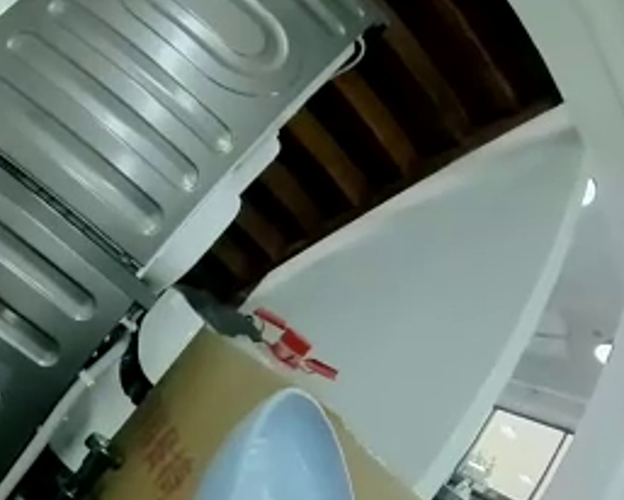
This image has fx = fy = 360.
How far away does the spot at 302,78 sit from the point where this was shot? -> 75.0 centimetres, roughly.
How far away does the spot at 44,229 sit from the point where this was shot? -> 46.1 centimetres, roughly.
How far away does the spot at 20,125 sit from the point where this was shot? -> 45.4 centimetres, roughly.
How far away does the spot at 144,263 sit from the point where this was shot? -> 54.3 centimetres, roughly.
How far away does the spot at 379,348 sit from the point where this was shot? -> 130.8 centimetres, roughly.
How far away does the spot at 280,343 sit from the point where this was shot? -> 70.7 centimetres, roughly.
